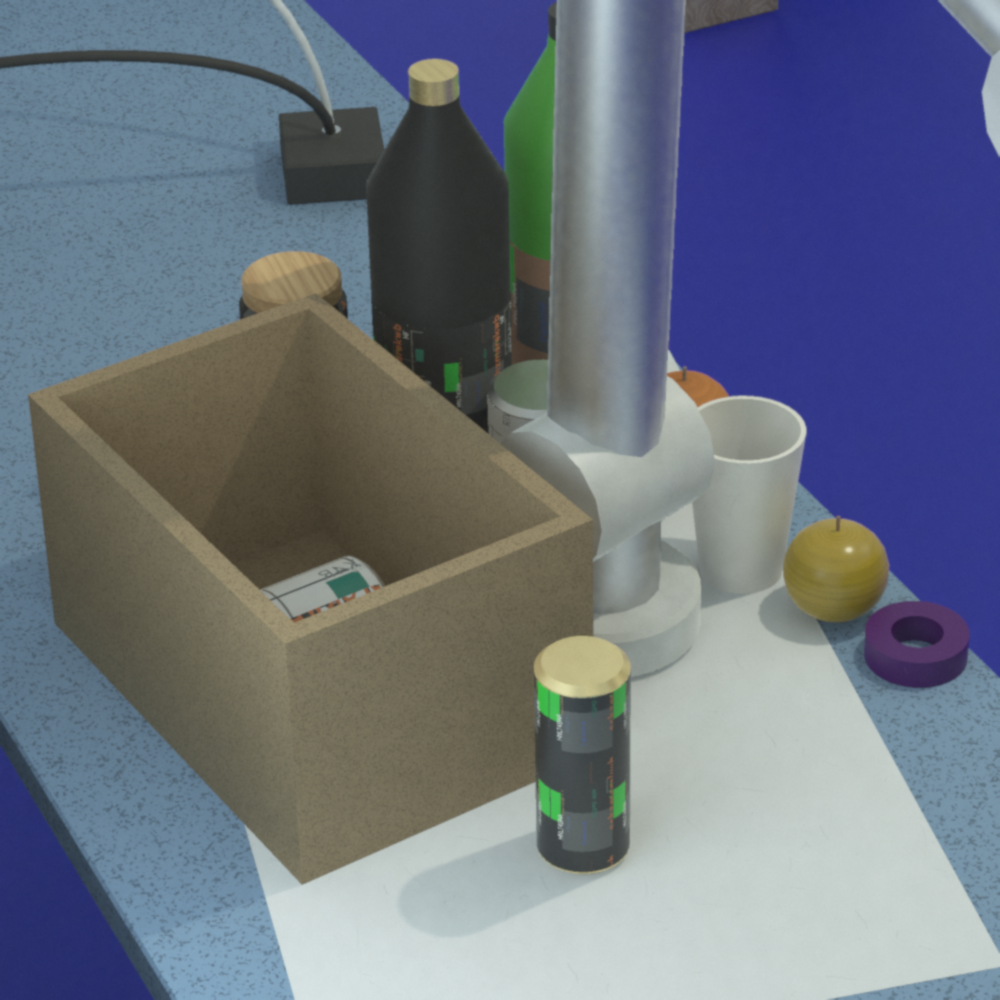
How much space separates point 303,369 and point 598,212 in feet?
0.971

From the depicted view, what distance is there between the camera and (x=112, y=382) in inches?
79.61

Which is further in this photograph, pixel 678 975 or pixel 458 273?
pixel 458 273

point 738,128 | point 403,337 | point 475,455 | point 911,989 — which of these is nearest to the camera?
point 911,989

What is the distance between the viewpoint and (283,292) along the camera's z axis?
7.016 feet

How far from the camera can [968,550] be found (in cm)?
329.2

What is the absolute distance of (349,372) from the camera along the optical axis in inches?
81.20

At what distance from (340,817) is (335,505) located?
1.021 ft

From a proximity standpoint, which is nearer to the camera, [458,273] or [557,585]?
[557,585]

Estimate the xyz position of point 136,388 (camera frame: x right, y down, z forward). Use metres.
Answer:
(-0.219, -0.067, 2.035)

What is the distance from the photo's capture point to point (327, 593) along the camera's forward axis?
199.7cm

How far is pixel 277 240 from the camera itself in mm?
2489

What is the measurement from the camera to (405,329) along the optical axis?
2.094m

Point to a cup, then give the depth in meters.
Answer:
(748, 492), 2.061 meters

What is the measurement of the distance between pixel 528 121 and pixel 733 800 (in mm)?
458

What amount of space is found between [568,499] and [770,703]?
17.8 cm

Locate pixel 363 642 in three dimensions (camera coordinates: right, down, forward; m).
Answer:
(-0.074, 0.077, 1.833)

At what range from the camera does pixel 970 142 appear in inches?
156.21
